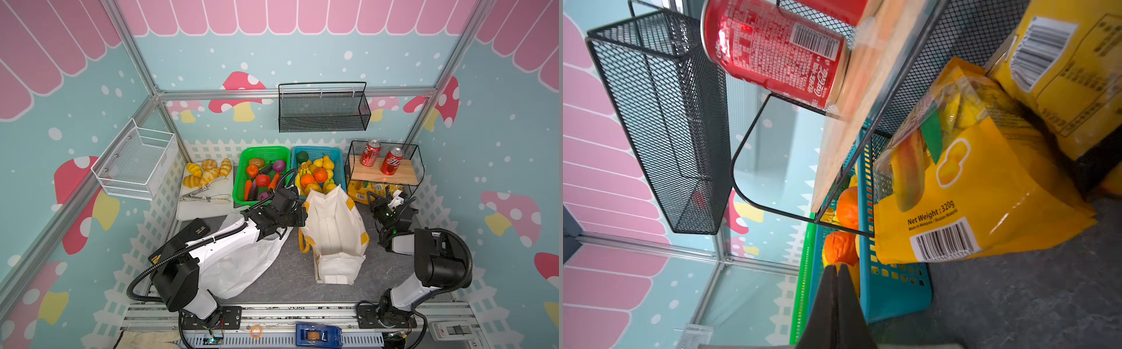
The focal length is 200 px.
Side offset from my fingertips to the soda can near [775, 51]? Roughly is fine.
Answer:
0.05m left
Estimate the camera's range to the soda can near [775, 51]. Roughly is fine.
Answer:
Approx. 0.16m
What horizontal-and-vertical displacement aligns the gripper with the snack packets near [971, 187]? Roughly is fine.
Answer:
0.08m right and 0.02m up
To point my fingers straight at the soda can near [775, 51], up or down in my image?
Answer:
Up
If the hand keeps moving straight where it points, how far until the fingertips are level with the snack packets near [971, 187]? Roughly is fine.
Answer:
Approx. 0.04m
